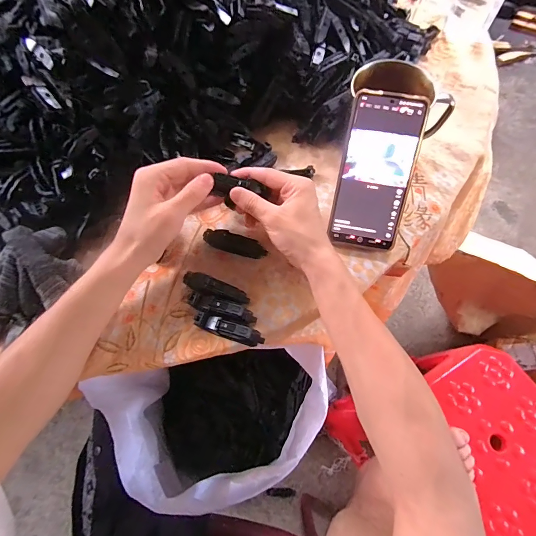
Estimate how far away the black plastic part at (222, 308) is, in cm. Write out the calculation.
Opposite edges: (188, 298), (257, 319)
Actual size across the view ≈ 7.7 cm
Apparent size = √((257 - 188)² + (319 - 298)²) = 72 px
Focal length ≈ 330 px
Distance from the camera = focal length × actual size / apparent size = 330 × 7.7 / 72 = 35.3 cm
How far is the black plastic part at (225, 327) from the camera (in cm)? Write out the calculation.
Opposite edges: (194, 318), (264, 341)
Actual size across the view ≈ 7.8 cm
Apparent size = √((264 - 194)² + (341 - 318)²) = 74 px
Distance from the camera = focal length × actual size / apparent size = 330 × 7.8 / 74 = 34.8 cm
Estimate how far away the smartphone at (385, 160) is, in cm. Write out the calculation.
Opposite edges: (393, 93), (363, 247)
Actual size across the view ≈ 17.3 cm
Apparent size = √((393 - 363)² + (247 - 93)²) = 157 px
Distance from the camera = focal length × actual size / apparent size = 330 × 17.3 / 157 = 36.4 cm
